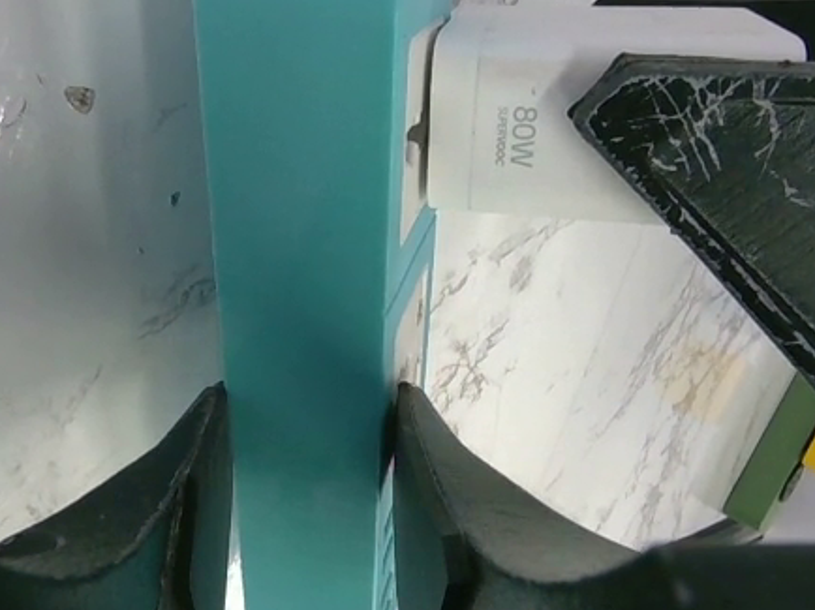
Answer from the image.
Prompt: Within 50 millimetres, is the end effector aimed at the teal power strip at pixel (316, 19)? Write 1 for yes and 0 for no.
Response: 0

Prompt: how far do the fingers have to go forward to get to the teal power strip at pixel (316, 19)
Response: Approximately 1.7 centimetres.

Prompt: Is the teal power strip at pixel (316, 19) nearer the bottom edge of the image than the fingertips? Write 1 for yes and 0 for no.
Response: 0.

